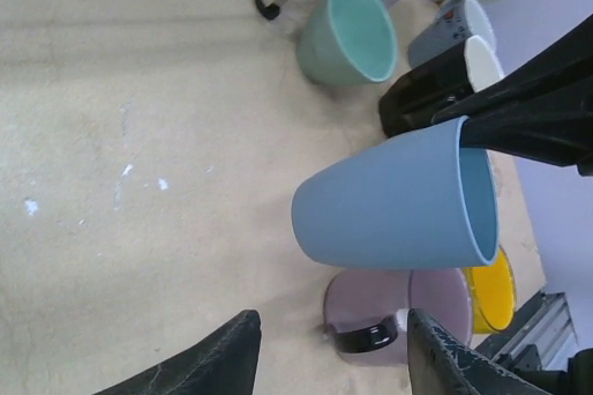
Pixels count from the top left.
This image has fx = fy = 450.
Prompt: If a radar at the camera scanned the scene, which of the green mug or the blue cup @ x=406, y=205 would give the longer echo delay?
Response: the green mug

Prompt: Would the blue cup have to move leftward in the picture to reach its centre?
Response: yes

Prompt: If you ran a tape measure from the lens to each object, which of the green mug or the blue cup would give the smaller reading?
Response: the blue cup

